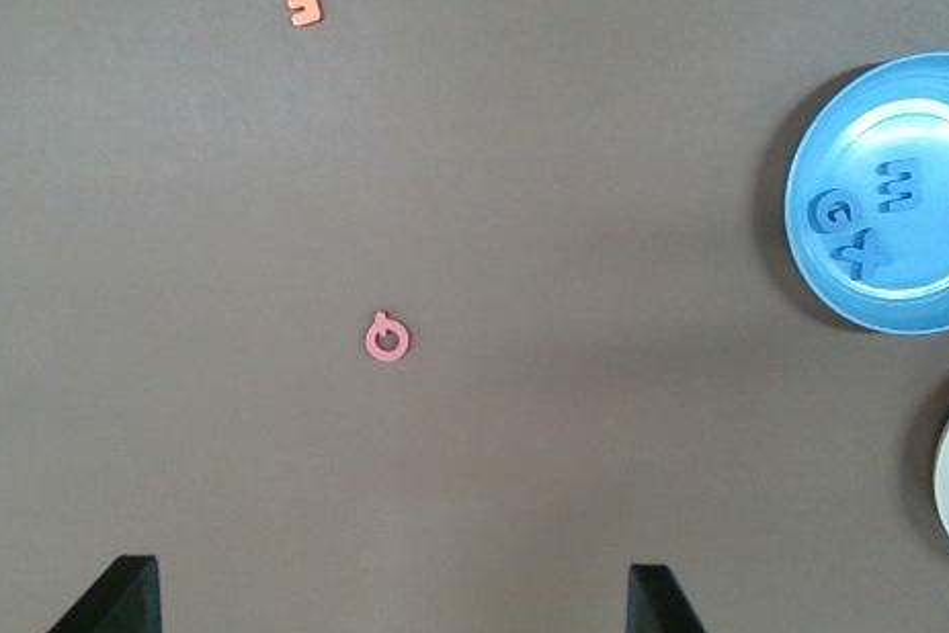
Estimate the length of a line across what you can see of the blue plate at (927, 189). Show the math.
Real size ≈ 19.9 cm
Edges: (927, 54), (927, 332)
Size in the image = 332 - 54 = 278 px
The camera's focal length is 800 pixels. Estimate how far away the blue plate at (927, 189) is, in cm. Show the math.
Depth = focal length * real size / size in the image = 800 * 19.9 / 278 = 57.3 cm
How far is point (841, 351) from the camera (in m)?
0.61
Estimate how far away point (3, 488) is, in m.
0.65
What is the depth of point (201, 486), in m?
0.64
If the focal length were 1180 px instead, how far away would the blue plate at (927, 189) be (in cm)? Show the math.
Depth = focal length * real size / size in the image = 1180 * 19.9 / 278 = 84.5 cm
